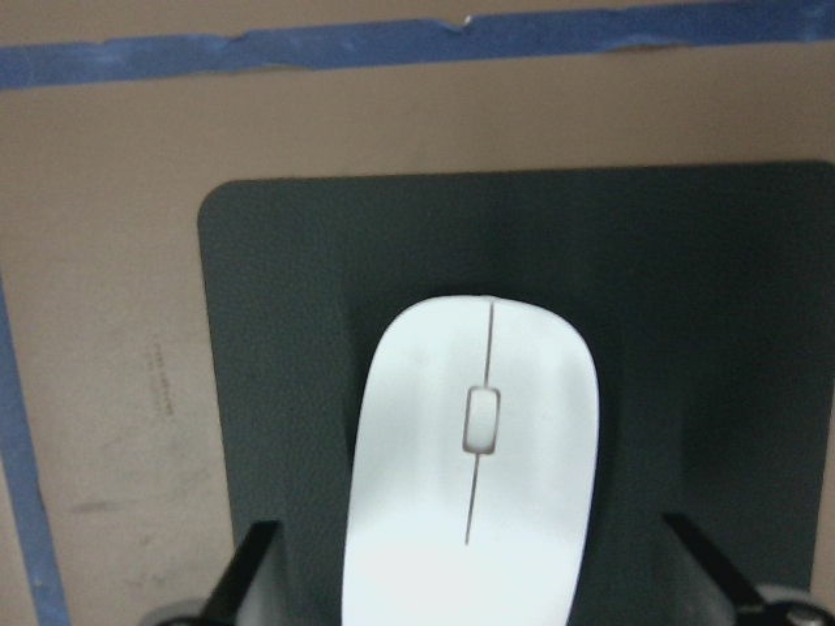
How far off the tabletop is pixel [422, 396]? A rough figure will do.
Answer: 20 mm
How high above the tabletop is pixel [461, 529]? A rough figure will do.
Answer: 24 mm
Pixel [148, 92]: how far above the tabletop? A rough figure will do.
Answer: 0 mm
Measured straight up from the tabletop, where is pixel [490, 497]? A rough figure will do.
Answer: 23 mm
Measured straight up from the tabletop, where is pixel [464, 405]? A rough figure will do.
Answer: 21 mm
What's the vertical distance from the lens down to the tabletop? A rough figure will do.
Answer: 154 mm
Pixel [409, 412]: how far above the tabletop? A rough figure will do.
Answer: 21 mm
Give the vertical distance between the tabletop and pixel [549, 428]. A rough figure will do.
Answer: 21 mm
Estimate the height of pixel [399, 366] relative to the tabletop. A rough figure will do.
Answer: 19 mm
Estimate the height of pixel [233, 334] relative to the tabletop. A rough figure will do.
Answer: 0 mm
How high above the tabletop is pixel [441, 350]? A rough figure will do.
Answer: 18 mm
